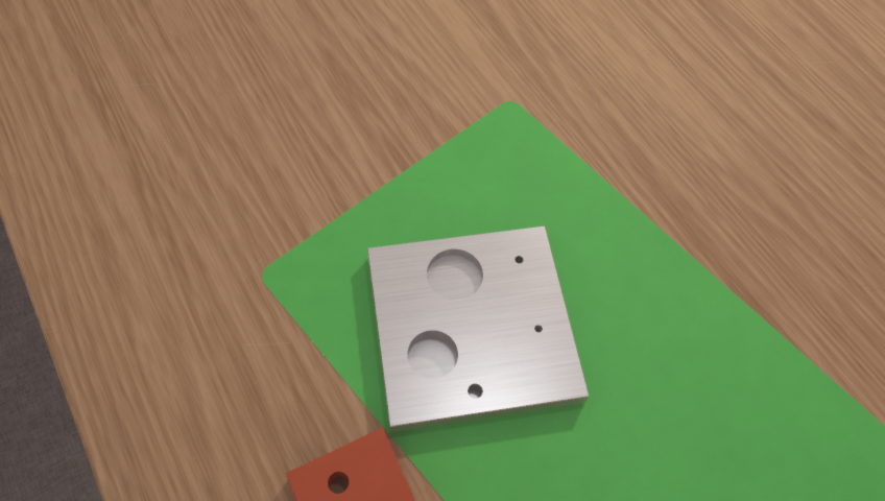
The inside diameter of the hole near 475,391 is 1 cm.
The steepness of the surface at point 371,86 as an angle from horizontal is 0°.
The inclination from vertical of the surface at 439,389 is 90°.
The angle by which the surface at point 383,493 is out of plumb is 90°.
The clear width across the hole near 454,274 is 4 cm.
